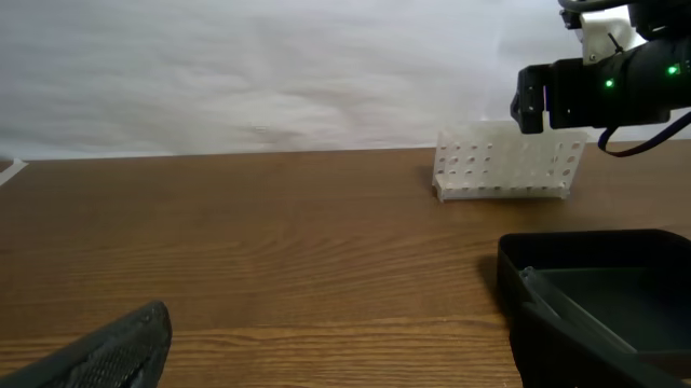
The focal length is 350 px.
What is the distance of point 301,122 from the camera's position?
24.02 inches

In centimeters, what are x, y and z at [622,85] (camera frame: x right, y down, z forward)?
(23.5, -9.1, 28.7)

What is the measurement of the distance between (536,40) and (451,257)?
0.407m

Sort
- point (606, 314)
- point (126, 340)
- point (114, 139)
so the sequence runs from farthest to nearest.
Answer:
1. point (114, 139)
2. point (606, 314)
3. point (126, 340)

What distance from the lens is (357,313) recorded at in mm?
322

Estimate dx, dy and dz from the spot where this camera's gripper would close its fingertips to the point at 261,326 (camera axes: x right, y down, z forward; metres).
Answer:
(-0.068, 0.081, 0.216)

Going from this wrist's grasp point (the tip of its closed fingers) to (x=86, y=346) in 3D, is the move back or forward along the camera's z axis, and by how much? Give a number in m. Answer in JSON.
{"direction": "back", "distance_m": 0.024}

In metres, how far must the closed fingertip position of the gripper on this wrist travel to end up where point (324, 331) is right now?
0.226

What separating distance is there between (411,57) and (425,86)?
54mm

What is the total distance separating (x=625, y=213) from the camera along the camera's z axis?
44.8 cm

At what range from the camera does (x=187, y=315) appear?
32.4cm

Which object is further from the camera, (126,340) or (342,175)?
(342,175)

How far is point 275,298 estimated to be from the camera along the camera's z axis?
0.340 meters

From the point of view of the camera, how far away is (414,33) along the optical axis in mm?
544

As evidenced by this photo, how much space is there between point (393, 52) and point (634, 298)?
44.2 centimetres

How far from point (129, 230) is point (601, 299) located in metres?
0.530

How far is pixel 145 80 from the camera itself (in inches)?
22.24

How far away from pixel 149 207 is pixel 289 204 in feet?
0.649

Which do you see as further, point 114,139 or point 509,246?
point 114,139

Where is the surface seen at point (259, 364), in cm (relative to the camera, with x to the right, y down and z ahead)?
(-6.3, 13.6, 27.9)

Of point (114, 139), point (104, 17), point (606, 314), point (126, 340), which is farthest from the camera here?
point (114, 139)

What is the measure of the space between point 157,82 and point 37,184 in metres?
0.250

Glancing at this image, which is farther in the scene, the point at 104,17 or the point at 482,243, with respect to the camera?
the point at 104,17

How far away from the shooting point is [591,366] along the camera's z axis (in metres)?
0.064

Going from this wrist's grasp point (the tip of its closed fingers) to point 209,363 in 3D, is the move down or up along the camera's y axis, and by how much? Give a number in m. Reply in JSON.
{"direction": "down", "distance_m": 0.101}

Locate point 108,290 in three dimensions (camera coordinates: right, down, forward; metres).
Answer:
(-0.234, 0.097, 0.354)

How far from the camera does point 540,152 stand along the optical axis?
452 mm
